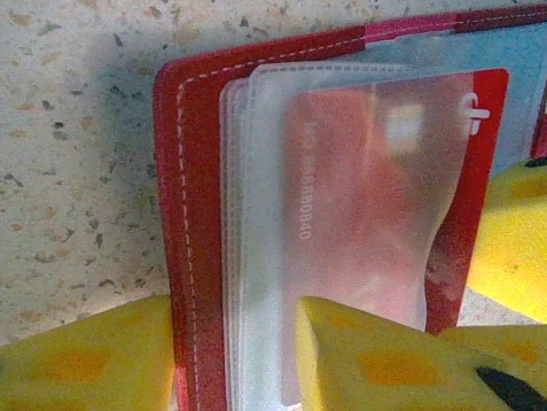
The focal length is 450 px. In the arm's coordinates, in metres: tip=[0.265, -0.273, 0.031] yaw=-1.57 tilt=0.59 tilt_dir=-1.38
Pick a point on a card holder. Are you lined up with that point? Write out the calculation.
Card holder: pixel (189, 85)
Where the gripper would land: (235, 318)
Gap right in the picture ≈ -0.007 m
Gap up in the picture ≈ 0.050 m
Picture right, in the arm's axes = (cos(yaw), sin(yaw)) = (cos(-1.57), sin(-1.57)) = (0.001, -1.000)
Picture up, in the arm's axes = (-sin(yaw), cos(yaw)) = (1.000, 0.001)
Move = gap right × picture right + gap up × picture up = -0.007 × (0.001, -1.000) + 0.050 × (1.000, 0.001) = (0.050, 0.007) m
Goal = tip + move = (0.265, -0.273) + (0.050, 0.007) = (0.315, -0.266) m
Length of the move = √(0.050² + 0.007²) = 0.050 m
Lined up (within 0.02 m)? 0.050 ≥ 0.02, so no
